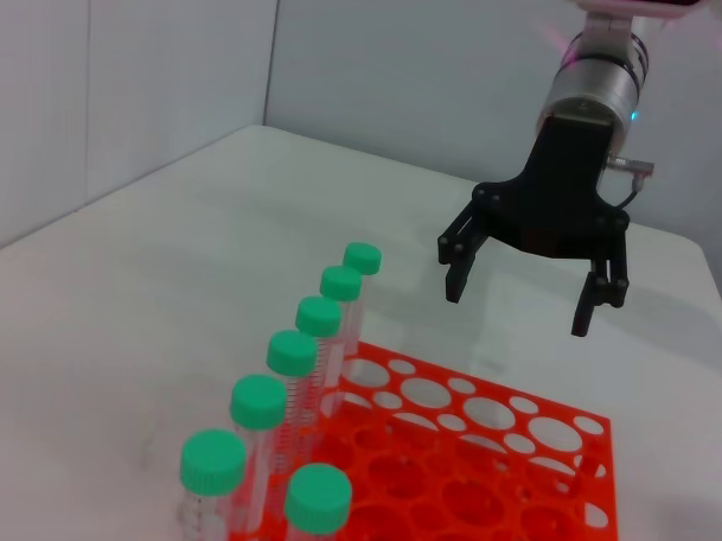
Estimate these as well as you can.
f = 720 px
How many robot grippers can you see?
There is one robot gripper in view.
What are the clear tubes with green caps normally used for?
They are normally used to hold and store liquid samples, as in a laboratory.
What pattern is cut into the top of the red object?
Round holes of different sizes
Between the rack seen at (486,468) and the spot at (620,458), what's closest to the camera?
rack seen at (486,468)
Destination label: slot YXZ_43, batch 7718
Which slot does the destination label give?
YXZ_43
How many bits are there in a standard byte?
Eight bits
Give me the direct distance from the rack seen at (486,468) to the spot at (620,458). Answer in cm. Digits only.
15.7
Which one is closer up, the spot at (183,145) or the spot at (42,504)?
spot at (42,504)
